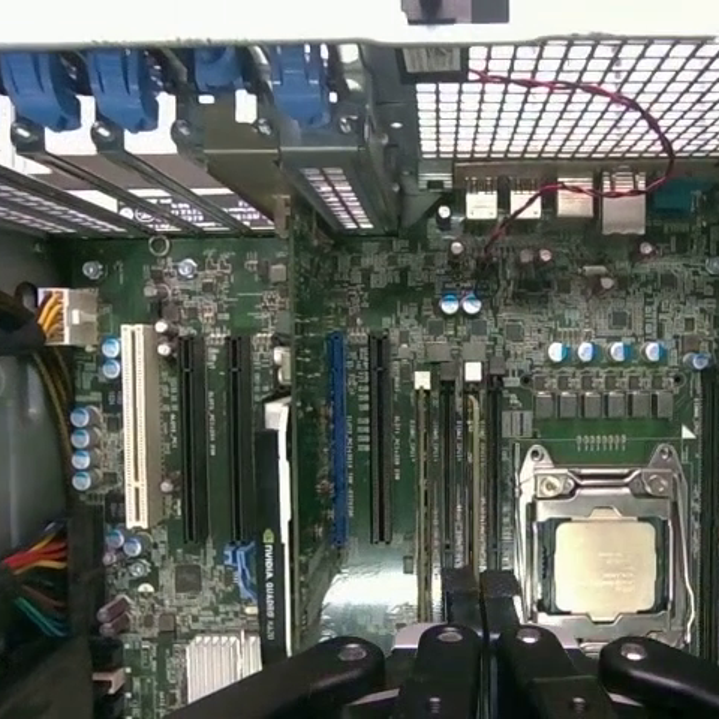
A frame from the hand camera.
### Verify: width of the square CPU socket located at [607, 557] > 2.1 cm?
[A] Yes
[B] No
A

### How far away does the square CPU socket located at [607, 557] sit from the point where this was shot?
[A] 25.3 cm
[B] 11.9 cm
A

